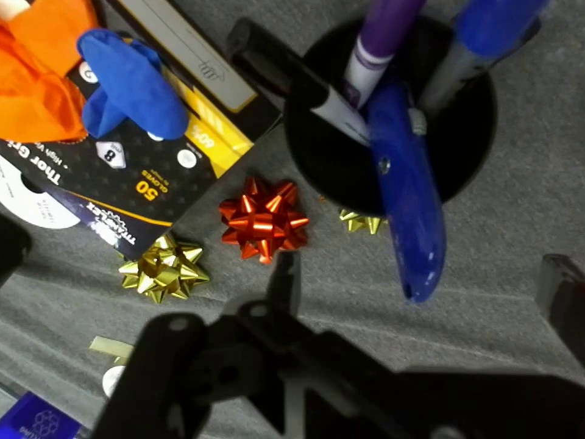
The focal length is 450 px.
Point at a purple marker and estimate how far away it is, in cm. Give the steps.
Pixel: (379, 31)
Opposite edges: (358, 35), (393, 55)
Size in pixels = √((393 − 358)² + (55 − 35)²) = 40 px
Real size ≈ 1.3 cm
Depth = focal length × real size / size in pixels = 450 × 1.3 / 40 = 14.6 cm
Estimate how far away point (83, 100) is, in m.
0.237
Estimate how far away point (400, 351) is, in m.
0.382
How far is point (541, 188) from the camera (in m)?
0.285
